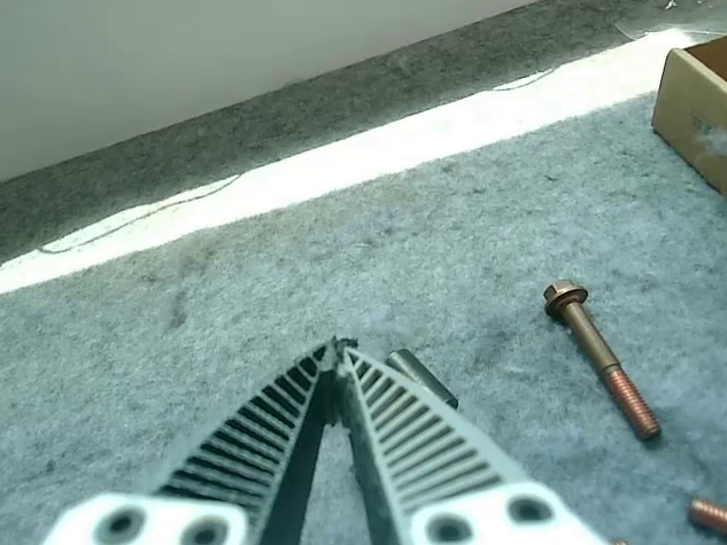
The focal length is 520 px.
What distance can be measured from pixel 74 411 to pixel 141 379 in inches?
1.48

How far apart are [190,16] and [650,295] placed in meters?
0.371

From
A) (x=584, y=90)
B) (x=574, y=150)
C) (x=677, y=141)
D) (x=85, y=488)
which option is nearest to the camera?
(x=85, y=488)

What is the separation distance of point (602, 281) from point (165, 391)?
22.6cm

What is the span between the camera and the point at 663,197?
0.279 meters

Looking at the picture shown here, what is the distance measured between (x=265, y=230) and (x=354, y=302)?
9.1 centimetres

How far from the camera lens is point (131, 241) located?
357 mm

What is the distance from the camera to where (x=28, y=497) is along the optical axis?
0.807 ft

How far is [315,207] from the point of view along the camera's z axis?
0.338 meters

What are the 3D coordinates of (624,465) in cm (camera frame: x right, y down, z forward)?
(10.0, 7.4, 19.9)

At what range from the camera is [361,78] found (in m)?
0.431

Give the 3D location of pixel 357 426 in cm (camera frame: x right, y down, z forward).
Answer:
(-0.1, 3.0, 10.0)

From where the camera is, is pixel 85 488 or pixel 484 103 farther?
pixel 484 103

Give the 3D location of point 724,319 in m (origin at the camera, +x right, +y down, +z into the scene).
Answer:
(0.158, 0.021, 0.227)

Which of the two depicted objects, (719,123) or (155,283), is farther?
(155,283)

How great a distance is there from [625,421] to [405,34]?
36.1cm

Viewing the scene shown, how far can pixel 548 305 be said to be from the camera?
0.787 feet

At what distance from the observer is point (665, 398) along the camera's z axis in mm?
212

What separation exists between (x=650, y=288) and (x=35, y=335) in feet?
1.131

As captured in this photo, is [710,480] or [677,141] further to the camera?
[677,141]

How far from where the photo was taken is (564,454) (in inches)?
8.13

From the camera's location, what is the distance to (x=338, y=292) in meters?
0.286

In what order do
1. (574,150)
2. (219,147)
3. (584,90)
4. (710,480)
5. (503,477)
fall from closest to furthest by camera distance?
(503,477) → (710,480) → (574,150) → (584,90) → (219,147)
